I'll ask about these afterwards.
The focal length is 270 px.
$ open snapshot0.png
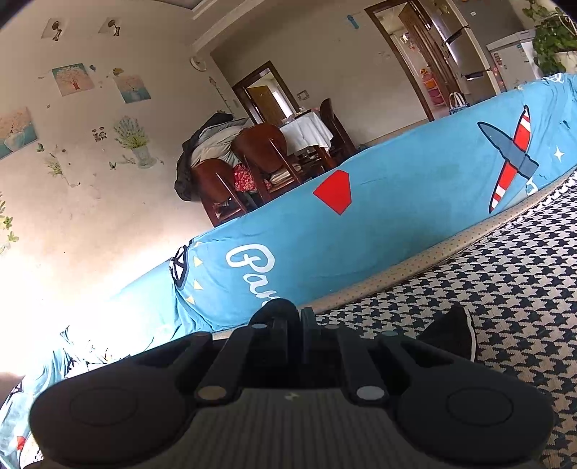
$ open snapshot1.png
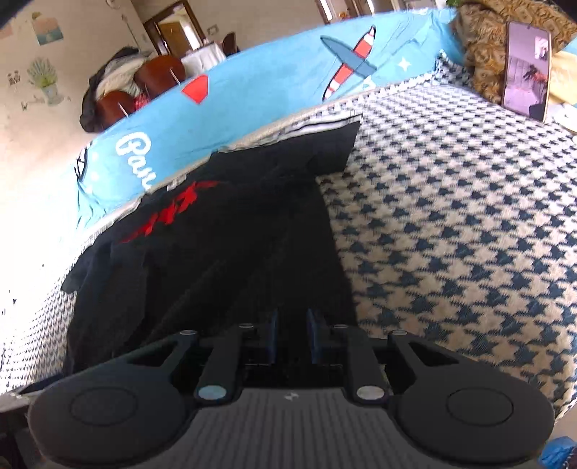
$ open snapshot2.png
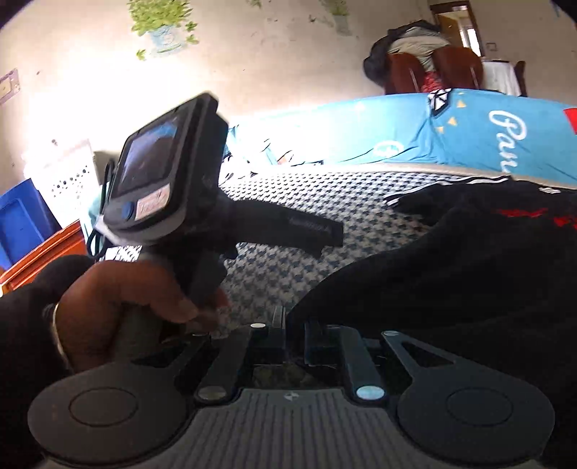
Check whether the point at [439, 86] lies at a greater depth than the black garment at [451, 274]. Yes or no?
yes
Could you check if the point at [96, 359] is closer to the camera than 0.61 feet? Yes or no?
yes
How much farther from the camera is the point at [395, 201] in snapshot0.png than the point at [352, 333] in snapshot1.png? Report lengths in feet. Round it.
1 foot
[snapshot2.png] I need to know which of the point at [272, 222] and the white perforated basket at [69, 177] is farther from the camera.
the white perforated basket at [69, 177]
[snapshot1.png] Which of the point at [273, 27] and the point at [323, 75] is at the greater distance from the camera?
the point at [273, 27]
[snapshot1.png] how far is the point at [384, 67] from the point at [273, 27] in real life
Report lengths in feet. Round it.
about 12 feet
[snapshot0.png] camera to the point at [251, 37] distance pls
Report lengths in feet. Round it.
about 10 feet
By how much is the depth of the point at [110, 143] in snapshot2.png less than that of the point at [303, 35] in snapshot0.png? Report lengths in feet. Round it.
7 feet
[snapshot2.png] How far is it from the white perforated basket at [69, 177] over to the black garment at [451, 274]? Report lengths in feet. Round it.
about 3 feet
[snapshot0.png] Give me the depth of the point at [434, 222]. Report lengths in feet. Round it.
about 1 foot
